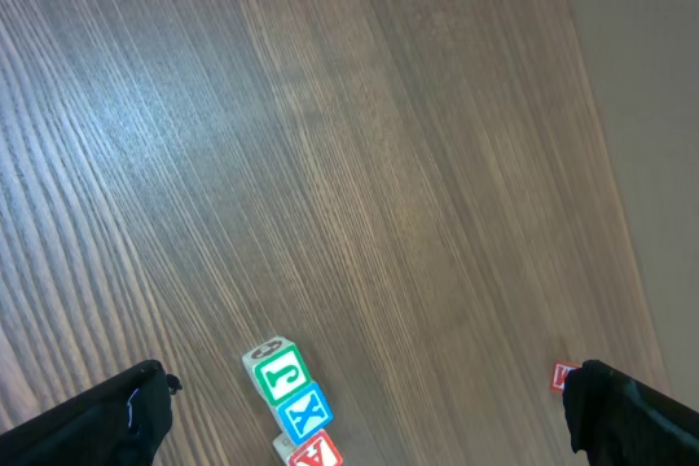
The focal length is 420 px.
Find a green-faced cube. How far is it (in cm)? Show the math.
Pixel: (275, 364)
Endpoints: (254, 383), (301, 356)
Size in pixels = sqrt((301 - 254)**2 + (383 - 356)**2) = 54 px
Physical size ~ 3.2 cm
Distance = focal length * physical size / size in pixels = 420 * 3.2 / 54 = 24.9 cm
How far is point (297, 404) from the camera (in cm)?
26.3
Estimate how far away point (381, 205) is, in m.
0.337
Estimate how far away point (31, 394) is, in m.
0.222
